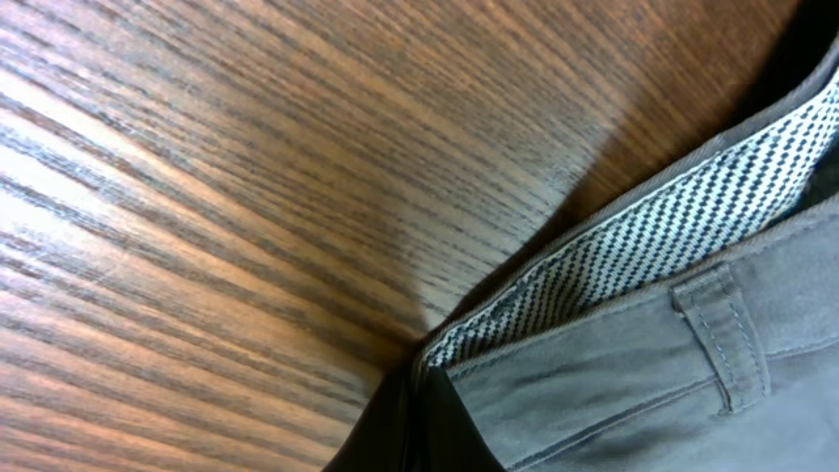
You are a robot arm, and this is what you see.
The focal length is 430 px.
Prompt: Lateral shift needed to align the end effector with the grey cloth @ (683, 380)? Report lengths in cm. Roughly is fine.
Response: right 7

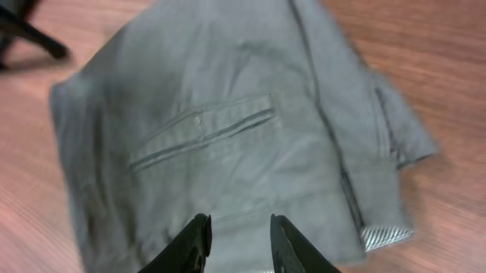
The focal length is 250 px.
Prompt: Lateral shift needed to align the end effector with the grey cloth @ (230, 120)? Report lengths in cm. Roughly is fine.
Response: left 1

